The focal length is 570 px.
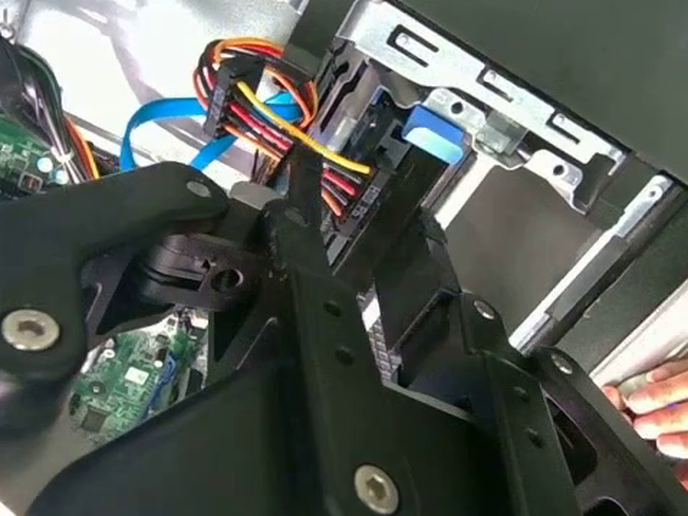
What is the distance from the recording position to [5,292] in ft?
0.225

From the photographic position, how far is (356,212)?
0.162 m

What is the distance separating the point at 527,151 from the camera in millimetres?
161

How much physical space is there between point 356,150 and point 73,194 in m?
0.090

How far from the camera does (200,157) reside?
0.834 feet

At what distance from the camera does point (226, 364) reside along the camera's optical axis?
0.108 m

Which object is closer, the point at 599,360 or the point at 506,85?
the point at 506,85

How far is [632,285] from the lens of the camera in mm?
167

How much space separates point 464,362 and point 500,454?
2.7 centimetres

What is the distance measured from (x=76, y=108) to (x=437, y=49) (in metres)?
0.239

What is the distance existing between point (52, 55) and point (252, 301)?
244 mm

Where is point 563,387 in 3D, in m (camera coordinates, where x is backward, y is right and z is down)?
(-0.116, 0.044, 0.026)

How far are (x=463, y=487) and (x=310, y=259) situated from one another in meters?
0.049

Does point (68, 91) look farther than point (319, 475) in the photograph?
Yes

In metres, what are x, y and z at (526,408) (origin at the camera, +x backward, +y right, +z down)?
(-0.095, 0.030, 0.025)

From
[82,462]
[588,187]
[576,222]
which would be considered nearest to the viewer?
[82,462]

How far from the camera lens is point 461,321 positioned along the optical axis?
12.1 cm

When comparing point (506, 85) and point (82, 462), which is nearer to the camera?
point (82, 462)

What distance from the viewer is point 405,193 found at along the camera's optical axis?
0.170 meters

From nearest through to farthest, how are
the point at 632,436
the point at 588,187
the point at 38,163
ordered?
the point at 632,436, the point at 588,187, the point at 38,163

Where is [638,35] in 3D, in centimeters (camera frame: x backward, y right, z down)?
(-13.0, 6.7, -5.1)

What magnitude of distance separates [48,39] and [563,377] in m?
0.290

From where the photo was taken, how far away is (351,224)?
16.5cm
